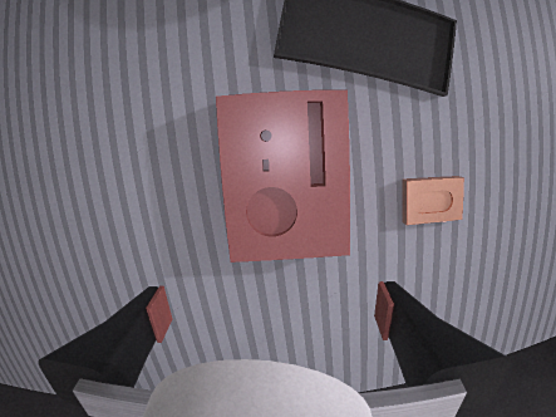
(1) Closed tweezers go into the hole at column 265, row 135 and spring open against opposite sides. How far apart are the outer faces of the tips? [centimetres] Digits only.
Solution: 0.9
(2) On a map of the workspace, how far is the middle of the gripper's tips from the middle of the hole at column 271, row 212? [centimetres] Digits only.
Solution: 0.3
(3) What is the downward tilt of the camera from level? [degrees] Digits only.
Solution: 77
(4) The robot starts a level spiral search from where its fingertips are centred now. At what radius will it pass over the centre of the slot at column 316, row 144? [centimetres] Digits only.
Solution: 6.2
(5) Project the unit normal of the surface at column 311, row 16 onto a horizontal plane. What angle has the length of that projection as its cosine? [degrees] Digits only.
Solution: 90
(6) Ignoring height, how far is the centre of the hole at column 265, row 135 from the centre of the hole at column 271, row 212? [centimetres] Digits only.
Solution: 5.9
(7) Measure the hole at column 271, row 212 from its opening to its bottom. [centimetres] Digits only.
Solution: 0.7
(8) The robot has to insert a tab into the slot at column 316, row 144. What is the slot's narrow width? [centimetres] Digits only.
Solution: 1.2
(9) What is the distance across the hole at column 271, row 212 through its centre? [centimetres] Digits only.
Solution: 4.0
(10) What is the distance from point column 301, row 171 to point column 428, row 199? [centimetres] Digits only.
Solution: 12.4
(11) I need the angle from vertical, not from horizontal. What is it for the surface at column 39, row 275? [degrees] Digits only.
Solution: 90
